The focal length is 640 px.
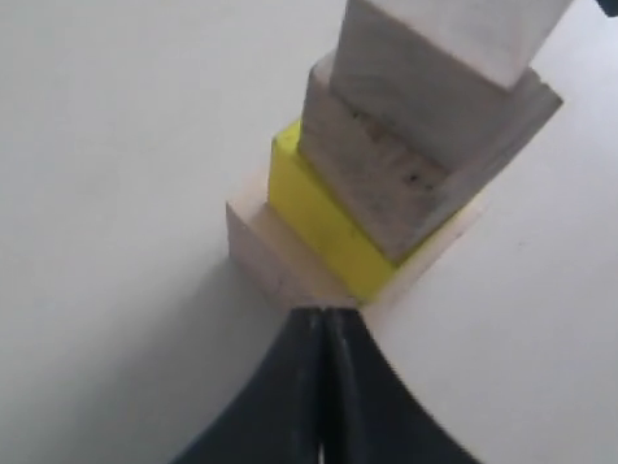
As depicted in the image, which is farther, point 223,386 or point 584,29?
point 584,29

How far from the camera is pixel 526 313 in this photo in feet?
1.141

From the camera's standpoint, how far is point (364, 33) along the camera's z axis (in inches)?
5.29

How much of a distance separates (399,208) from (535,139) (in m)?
0.240

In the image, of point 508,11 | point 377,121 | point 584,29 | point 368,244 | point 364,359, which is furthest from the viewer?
point 584,29

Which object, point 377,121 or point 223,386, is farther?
point 223,386

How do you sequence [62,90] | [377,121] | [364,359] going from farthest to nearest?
1. [62,90]
2. [377,121]
3. [364,359]

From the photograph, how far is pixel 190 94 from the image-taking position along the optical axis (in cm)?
36.9

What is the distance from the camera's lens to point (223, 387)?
0.320 meters

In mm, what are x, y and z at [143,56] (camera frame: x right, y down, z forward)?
(-98, -104, 374)

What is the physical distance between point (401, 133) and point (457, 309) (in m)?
0.207

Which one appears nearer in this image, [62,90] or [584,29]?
[62,90]

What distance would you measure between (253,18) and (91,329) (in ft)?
0.670

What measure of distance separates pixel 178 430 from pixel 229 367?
3.6 centimetres

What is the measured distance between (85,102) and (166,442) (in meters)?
0.189

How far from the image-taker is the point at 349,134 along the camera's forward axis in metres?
0.170

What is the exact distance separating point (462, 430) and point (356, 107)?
219 millimetres

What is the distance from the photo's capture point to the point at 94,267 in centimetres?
33.3

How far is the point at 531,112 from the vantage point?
16.8cm

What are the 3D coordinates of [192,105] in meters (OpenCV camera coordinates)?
(-0.067, -0.073, 0.367)

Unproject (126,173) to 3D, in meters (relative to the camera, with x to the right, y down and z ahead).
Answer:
(-0.099, -0.032, 0.350)

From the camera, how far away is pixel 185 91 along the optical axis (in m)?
0.369

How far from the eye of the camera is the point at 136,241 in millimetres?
339
